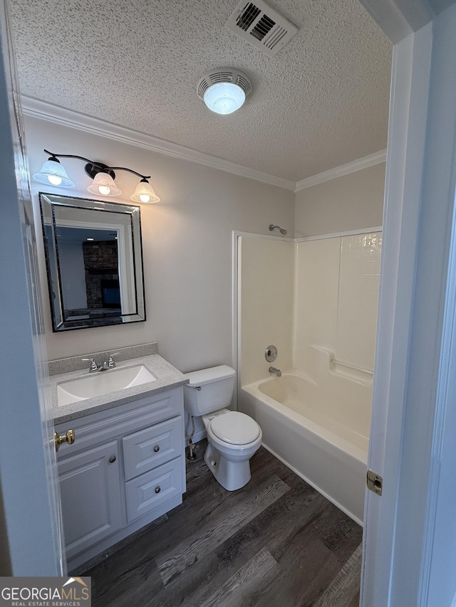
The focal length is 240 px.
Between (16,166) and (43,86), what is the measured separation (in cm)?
148

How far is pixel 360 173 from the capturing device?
6.81 feet

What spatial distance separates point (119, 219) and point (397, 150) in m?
1.60

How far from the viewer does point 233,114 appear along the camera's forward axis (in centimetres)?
146

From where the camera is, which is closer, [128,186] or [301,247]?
[128,186]

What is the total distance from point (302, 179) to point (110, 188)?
1836mm

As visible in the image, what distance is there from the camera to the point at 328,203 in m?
2.34

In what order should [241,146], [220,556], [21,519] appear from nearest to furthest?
[21,519] → [220,556] → [241,146]

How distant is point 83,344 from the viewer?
1607 millimetres

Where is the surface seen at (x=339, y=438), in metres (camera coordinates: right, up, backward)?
(0.75, -0.91, -1.65)

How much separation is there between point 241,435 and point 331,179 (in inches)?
91.2

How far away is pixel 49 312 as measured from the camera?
1483 millimetres

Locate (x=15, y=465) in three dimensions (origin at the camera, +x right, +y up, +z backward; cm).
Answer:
(-28, -21, -32)

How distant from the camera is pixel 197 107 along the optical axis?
4.58 ft

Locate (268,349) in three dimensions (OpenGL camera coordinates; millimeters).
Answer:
(425, -480, -2533)

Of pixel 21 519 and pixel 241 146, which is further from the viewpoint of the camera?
pixel 241 146

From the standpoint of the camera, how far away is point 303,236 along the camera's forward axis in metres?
2.60

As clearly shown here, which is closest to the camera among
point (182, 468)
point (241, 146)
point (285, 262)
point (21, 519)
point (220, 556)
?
point (21, 519)

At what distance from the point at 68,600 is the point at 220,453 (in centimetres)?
145

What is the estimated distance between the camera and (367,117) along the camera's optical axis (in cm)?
147

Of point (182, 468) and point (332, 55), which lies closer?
point (332, 55)

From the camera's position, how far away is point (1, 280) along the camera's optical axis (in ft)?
0.96

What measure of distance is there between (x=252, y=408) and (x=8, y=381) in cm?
214
